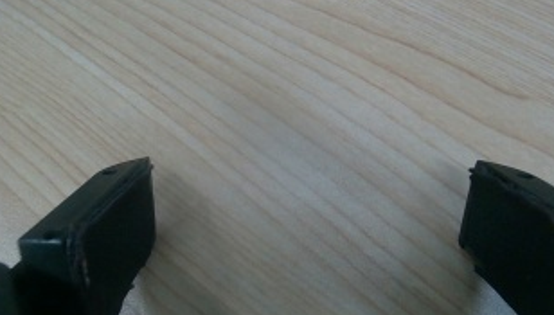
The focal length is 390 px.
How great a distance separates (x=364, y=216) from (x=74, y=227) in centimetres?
7.6

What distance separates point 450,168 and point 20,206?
128 millimetres

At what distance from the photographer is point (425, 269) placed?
104 millimetres

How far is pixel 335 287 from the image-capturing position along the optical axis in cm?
10.2

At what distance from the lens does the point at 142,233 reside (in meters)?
0.085

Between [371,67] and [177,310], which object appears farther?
[371,67]

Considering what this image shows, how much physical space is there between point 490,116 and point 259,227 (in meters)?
0.081

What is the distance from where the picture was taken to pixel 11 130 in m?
0.124

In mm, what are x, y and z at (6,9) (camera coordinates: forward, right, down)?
(146, -103, -56)

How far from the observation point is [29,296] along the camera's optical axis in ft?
0.198

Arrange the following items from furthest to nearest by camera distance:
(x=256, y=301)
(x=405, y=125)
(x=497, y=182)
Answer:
(x=405, y=125) → (x=256, y=301) → (x=497, y=182)

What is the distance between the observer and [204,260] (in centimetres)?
10.5

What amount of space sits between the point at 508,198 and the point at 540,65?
0.084 metres

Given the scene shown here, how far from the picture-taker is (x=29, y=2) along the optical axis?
0.485ft

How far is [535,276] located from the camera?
7.0 cm

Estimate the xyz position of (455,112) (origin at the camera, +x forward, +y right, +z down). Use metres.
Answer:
(0.127, 0.057, -0.014)

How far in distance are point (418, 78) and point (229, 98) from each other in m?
0.063

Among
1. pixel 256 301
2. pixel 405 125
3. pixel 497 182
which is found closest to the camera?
pixel 497 182

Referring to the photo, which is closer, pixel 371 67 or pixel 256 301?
pixel 256 301

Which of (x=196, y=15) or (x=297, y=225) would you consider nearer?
(x=297, y=225)

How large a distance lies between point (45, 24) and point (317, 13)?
0.100 metres

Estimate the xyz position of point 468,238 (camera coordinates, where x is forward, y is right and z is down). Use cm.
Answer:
(9.0, 4.4, 1.9)

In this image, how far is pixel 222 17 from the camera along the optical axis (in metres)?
0.145
